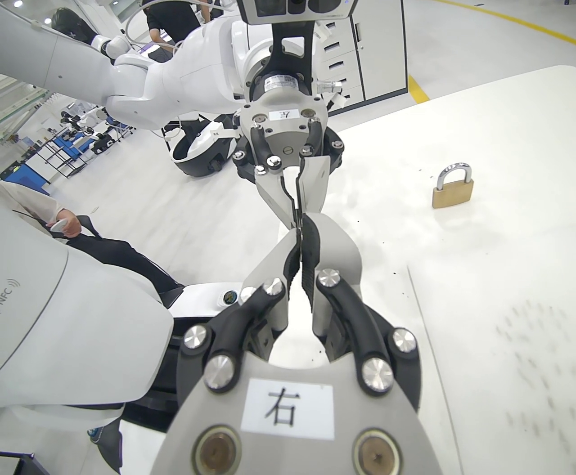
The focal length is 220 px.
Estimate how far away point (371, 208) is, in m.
0.325
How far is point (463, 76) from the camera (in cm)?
184.0
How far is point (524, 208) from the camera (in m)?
0.232
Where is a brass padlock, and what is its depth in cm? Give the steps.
Location: (452, 190)
Edges: (433, 188), (473, 181)
Span in the image = sqrt((473 - 433)**2 + (188 - 181)**2) = 41 px
True span ~ 4.5 cm
Depth = focal length * true span / span in the image = 220 * 4.5 / 41 = 24.1 cm
